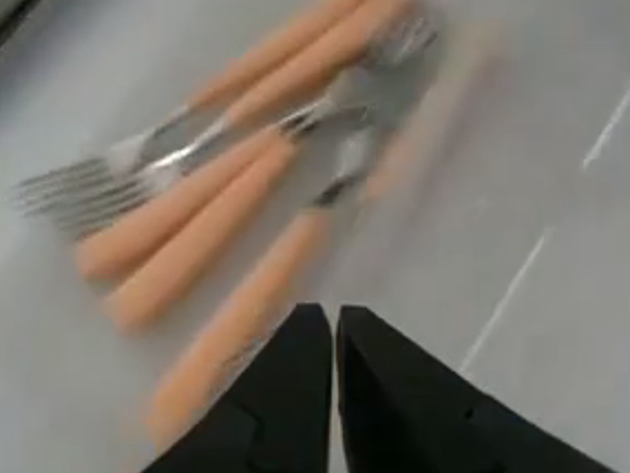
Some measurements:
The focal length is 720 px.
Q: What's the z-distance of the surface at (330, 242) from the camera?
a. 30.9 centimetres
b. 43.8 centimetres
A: a. 30.9 centimetres
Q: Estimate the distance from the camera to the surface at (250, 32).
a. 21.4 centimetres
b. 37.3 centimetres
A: b. 37.3 centimetres
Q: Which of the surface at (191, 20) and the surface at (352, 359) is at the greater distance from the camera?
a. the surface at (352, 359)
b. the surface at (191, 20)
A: b. the surface at (191, 20)
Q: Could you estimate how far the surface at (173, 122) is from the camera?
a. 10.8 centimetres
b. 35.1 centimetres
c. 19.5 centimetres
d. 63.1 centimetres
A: b. 35.1 centimetres
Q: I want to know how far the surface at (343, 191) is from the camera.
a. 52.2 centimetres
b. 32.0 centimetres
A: b. 32.0 centimetres
